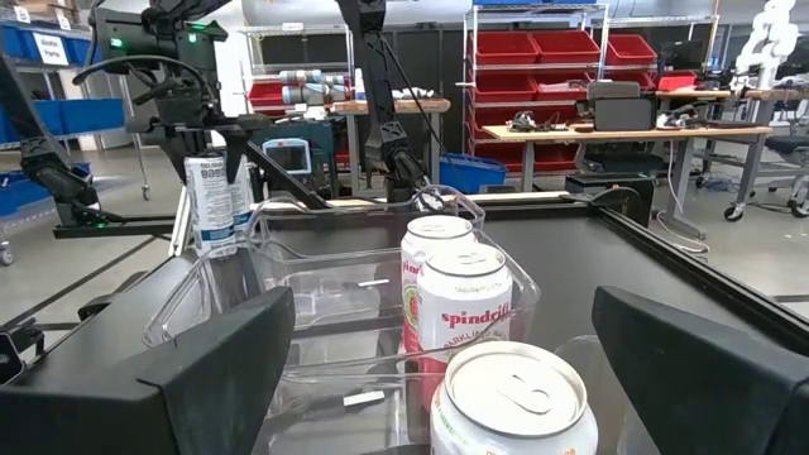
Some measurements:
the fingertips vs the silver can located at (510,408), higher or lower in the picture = Higher.
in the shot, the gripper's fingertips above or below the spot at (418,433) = Above.
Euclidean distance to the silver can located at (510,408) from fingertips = 7.4 cm.
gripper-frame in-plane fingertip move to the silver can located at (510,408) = Right: 2.9 cm; down: 6.3 cm.
